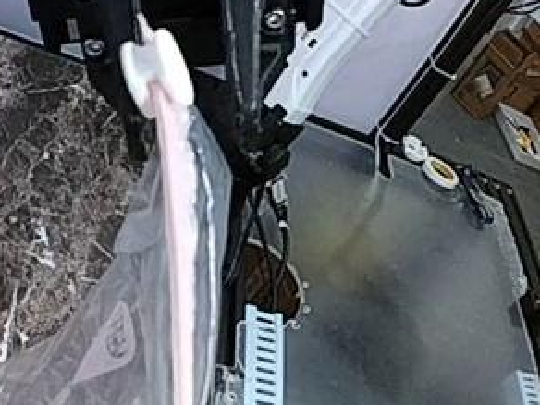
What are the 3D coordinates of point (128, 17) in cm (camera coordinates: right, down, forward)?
(-3.3, -4.4, 14.4)

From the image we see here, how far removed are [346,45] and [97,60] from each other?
36.1 cm

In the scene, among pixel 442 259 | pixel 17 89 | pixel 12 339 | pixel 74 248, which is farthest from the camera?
pixel 442 259

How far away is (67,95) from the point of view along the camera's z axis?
658 millimetres

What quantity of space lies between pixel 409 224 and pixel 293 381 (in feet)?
1.045

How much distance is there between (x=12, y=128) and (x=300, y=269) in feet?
1.074

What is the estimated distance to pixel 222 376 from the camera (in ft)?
1.741

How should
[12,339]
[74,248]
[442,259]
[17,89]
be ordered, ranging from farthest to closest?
[442,259] → [17,89] → [74,248] → [12,339]

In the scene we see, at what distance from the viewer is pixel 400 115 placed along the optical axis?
2.801 ft

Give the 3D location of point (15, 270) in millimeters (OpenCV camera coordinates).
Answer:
(-209, 60, 496)

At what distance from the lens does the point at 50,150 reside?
23.50 inches

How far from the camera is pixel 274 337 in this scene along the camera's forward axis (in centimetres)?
58.8

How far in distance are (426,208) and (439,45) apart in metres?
0.217

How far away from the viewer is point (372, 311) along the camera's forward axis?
0.673m

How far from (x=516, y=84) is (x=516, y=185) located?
633 millimetres

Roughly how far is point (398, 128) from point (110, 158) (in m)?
0.419

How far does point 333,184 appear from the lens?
2.563 ft

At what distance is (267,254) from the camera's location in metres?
0.648

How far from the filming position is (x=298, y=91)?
20.92 inches

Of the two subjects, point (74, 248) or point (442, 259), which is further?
point (442, 259)

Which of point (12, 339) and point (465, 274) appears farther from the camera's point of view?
point (465, 274)

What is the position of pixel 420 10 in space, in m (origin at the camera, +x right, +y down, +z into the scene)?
(0.192, -0.233, 0.751)

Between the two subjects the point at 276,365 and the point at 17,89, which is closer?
the point at 276,365
